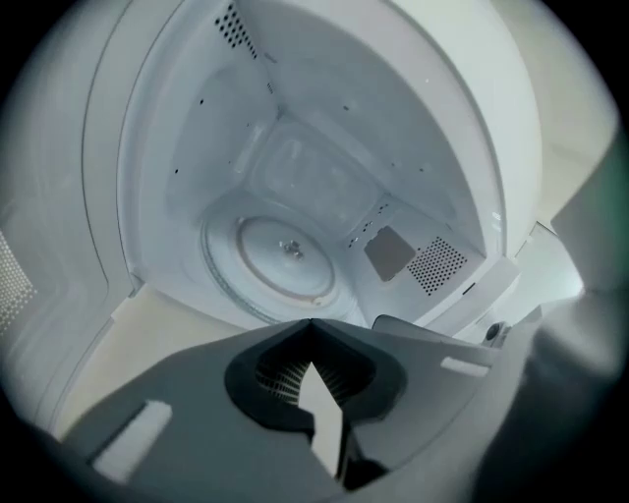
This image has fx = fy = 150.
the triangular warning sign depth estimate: Triangular warning sign not found
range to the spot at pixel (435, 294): 6 in
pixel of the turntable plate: (279, 260)
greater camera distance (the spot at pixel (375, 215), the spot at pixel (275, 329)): The spot at pixel (375, 215)
